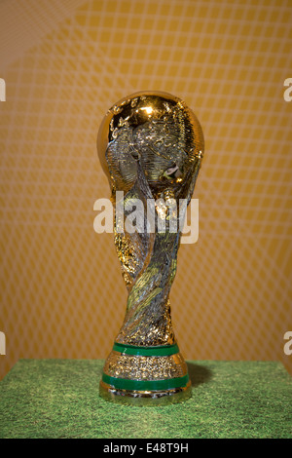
The distance between the lens and the green malachite band located at 146,383 is 0.864 meters.
Physically, the gold trophy located at 147,238 is about 0.374 meters in length.
From the lens, the trophy base located at 145,396 is about 0.862 meters away.
The direct distance between the gold trophy located at 147,238 and the green malachite band located at 146,383 works out to 0.177 meters.
